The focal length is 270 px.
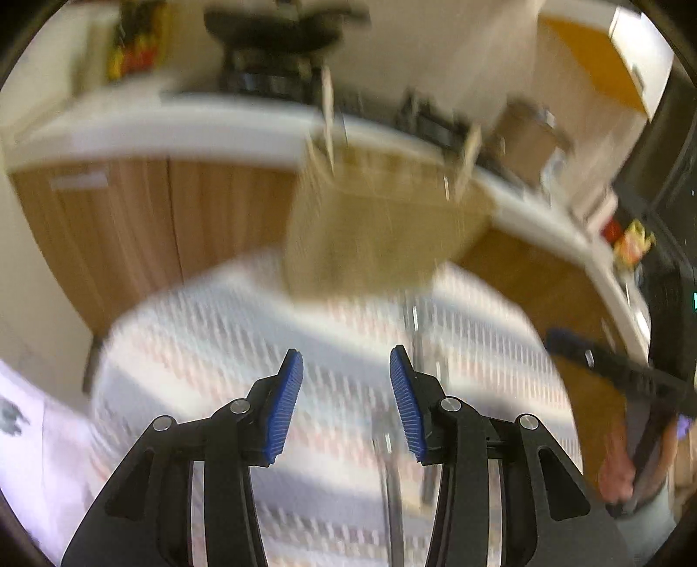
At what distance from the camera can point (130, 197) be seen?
289mm

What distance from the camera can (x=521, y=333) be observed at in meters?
0.345

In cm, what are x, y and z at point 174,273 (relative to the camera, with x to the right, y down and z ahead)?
(-33.4, -2.9, 43.5)

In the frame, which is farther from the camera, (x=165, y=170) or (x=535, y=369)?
(x=535, y=369)

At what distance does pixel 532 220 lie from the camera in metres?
0.444

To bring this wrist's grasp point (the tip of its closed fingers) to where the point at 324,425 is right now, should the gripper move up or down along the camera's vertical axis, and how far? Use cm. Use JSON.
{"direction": "down", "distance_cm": 7.7}

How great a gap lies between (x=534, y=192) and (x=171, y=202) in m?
0.899

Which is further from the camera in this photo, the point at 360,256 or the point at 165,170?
the point at 165,170

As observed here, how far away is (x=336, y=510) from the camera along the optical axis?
0.512ft

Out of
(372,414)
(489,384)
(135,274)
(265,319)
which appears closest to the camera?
(372,414)

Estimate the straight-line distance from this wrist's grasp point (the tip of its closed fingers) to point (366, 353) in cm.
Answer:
12.5

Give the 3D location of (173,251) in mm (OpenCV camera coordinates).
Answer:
(-308, -65, 397)

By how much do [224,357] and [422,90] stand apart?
963 millimetres

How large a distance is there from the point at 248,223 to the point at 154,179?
16.8 centimetres

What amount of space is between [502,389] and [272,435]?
12.11 inches

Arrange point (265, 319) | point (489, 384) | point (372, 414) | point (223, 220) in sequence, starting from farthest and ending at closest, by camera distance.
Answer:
1. point (223, 220)
2. point (489, 384)
3. point (265, 319)
4. point (372, 414)

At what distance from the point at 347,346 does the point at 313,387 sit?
54 mm

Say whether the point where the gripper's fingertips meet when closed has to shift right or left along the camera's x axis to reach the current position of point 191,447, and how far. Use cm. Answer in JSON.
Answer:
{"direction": "left", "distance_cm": 4.2}

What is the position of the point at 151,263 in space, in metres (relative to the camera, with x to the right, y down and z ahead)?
(-0.369, -0.048, 0.401)

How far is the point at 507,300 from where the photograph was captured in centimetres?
73.7

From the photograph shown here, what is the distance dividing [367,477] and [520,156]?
0.867 meters

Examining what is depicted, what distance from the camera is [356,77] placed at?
66.0cm

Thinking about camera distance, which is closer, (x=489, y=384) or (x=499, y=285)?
(x=489, y=384)

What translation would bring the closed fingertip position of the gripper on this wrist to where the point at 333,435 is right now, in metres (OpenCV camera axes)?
(-0.012, 0.085, 0.066)

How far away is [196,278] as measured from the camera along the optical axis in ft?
1.489

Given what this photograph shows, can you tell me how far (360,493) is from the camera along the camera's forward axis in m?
0.170

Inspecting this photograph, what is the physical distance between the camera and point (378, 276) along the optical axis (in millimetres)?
264
